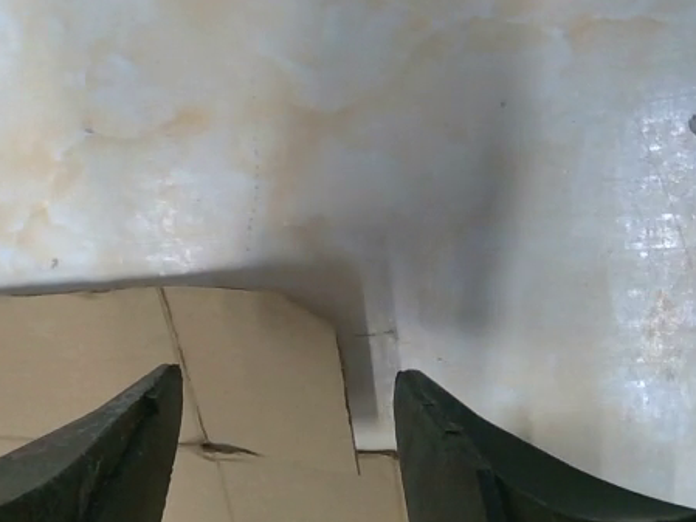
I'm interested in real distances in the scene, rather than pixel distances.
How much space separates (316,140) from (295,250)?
0.031m

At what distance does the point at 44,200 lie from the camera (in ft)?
0.599

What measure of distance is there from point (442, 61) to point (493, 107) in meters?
0.016

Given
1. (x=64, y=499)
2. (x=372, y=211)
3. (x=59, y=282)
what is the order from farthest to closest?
1. (x=59, y=282)
2. (x=372, y=211)
3. (x=64, y=499)

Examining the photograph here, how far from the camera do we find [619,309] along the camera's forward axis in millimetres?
156

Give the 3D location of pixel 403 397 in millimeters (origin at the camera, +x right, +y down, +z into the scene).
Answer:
(12, 31, 136)

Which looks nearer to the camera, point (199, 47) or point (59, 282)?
point (199, 47)

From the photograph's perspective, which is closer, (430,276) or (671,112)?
(671,112)

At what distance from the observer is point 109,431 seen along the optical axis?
0.095m

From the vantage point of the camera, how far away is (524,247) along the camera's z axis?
15.6 centimetres

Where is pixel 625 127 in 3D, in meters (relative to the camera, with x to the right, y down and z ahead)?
(0.062, -0.030, 0.143)

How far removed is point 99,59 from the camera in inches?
6.47

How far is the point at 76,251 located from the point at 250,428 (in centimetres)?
7.9

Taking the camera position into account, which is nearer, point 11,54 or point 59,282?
point 11,54

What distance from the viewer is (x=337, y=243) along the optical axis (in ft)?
0.546

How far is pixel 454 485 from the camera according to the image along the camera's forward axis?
96 mm

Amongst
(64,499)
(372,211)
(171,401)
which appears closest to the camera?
(64,499)

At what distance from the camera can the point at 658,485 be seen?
0.552 ft

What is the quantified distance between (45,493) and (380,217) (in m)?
0.110

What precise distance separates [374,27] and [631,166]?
6.7 centimetres

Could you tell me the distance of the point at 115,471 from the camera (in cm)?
9.2

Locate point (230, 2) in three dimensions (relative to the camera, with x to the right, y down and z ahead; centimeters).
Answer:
(-2.9, -6.4, 15.2)
